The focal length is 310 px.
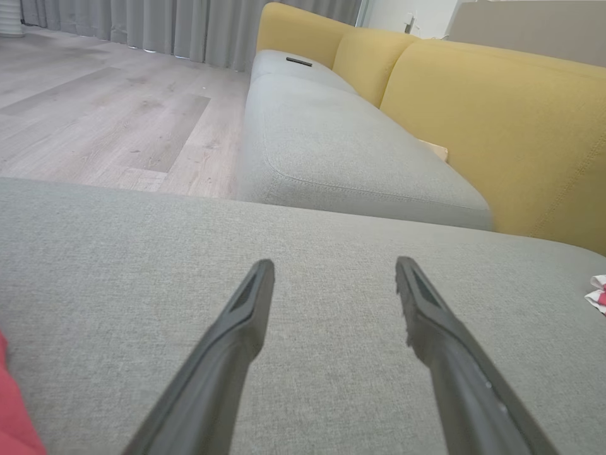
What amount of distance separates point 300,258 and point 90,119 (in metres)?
1.55

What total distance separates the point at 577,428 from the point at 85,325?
0.34 m

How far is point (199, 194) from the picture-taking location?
109.2 cm

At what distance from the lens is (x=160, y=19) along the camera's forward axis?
10.010 ft

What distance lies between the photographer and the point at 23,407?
0.14 meters

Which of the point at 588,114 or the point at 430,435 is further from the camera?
the point at 588,114

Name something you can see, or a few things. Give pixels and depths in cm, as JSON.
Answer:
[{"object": "grey sofa seat", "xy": [332, 151], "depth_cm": 65.2}, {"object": "grey cushion", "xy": [181, 253], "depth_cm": 26.7}]

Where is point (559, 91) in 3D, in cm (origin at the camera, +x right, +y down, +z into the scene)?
(56.7, -30.4, 62.7)

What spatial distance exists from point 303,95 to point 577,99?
74.3cm

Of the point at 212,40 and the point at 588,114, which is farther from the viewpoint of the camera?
the point at 212,40

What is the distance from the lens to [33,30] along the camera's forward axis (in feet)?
9.05

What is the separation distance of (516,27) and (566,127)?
835 mm

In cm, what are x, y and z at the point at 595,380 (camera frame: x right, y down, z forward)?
(24.7, 13.0, 22.5)

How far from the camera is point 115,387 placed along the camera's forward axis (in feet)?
0.54

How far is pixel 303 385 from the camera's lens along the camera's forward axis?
0.599 feet

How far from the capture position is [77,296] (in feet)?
0.69

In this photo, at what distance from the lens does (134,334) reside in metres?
0.19

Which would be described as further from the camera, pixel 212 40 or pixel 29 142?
pixel 212 40
